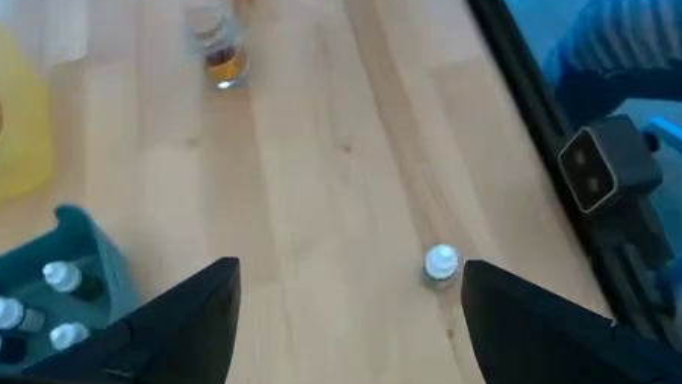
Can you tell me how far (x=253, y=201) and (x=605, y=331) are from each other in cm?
29.6

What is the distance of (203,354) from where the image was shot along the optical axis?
0.259 feet

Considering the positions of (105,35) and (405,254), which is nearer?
(405,254)

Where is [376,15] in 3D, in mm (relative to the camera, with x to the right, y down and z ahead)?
(29, -148, 416)

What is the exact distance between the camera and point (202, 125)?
384 mm

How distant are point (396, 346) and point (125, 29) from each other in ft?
1.189

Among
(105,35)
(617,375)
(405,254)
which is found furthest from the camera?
(105,35)

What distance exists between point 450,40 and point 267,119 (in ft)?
0.523

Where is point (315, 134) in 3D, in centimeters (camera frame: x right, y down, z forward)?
(-2.0, -4.4, 37.1)

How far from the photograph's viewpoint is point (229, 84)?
1.296 feet

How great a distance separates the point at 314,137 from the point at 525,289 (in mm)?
290

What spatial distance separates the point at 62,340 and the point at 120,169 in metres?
0.145

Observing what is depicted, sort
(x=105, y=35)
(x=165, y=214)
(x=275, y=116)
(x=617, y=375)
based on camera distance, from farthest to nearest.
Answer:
1. (x=105, y=35)
2. (x=275, y=116)
3. (x=165, y=214)
4. (x=617, y=375)

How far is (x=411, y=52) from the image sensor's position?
397 millimetres

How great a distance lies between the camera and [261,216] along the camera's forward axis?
1.135ft

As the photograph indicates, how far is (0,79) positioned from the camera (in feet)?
1.298

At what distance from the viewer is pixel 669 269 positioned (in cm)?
28.8

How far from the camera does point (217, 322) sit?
86 millimetres

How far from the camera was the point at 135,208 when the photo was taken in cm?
35.7

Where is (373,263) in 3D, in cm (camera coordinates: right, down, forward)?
(2.1, 4.7, 32.5)

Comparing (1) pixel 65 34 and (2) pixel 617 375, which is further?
(1) pixel 65 34

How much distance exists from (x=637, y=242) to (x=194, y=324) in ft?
0.967
